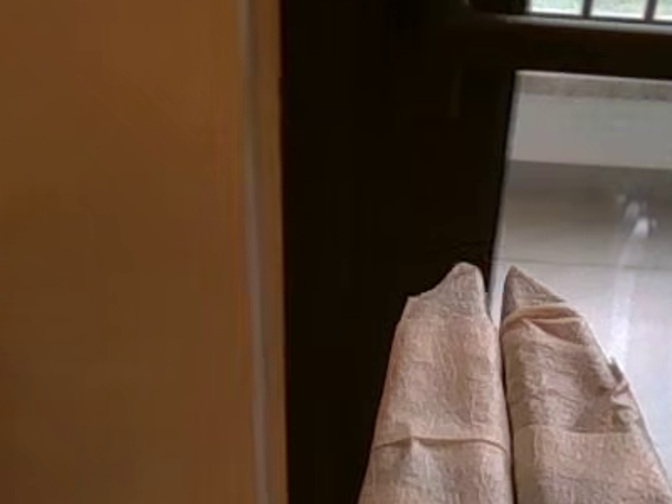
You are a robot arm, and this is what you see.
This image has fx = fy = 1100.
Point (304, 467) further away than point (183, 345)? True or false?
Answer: True.
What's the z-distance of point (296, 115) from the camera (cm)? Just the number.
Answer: 51.0
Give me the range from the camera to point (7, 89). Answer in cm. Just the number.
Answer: 42.4
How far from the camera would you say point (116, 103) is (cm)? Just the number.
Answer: 42.3
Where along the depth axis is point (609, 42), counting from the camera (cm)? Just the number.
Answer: 44.6
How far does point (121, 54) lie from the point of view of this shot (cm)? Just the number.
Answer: 41.4
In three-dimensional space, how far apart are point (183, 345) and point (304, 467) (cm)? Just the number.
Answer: 17.6
